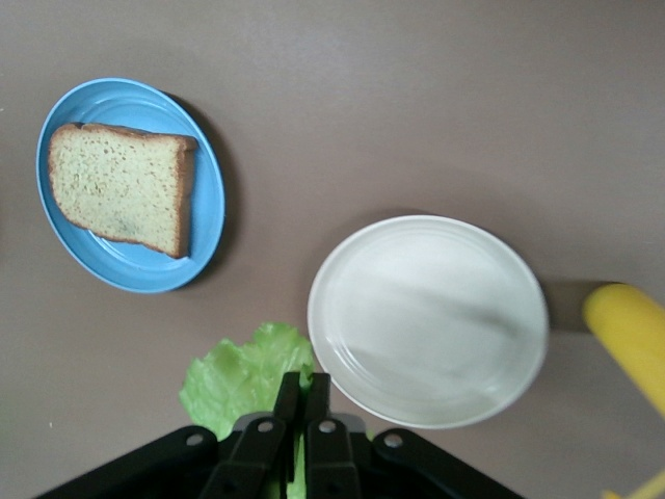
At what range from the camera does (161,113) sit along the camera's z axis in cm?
36.3

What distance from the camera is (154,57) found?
362 mm

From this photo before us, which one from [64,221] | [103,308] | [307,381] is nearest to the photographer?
[307,381]

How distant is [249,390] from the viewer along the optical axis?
154 mm

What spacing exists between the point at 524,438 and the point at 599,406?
7.2 centimetres

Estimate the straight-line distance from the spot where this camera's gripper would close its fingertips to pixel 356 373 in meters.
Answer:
0.23

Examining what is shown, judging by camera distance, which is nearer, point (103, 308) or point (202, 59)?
point (202, 59)

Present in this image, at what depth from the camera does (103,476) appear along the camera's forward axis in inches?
3.77

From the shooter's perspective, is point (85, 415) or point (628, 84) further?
point (85, 415)

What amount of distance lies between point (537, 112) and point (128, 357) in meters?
0.48

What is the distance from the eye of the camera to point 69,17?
37.1 cm

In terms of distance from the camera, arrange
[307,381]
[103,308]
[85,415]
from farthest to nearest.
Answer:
[85,415], [103,308], [307,381]

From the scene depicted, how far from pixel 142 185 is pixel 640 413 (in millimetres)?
485

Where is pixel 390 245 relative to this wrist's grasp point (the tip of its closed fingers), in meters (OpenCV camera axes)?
(0.058, -0.064, 0.185)

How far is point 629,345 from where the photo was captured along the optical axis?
0.832 feet

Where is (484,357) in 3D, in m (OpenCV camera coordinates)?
(0.134, 0.095, 0.360)

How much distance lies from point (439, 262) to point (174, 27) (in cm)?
31.0

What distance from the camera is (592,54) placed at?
286mm

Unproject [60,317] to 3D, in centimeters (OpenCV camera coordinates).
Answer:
(-32.5, 7.8, 47.2)

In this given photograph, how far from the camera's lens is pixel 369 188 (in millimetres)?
348

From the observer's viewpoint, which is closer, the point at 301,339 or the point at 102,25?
the point at 301,339

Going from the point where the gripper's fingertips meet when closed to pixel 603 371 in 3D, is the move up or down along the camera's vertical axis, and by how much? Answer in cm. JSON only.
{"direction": "down", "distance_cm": 4.4}

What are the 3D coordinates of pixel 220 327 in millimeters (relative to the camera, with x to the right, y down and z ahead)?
(-120, 81, 423)

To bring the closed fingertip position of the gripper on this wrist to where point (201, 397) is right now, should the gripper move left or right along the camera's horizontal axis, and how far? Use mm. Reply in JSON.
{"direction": "left", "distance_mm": 43}

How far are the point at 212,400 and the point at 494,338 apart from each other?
0.892ft

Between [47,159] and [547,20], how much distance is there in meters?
0.45

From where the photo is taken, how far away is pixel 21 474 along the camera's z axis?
0.56m
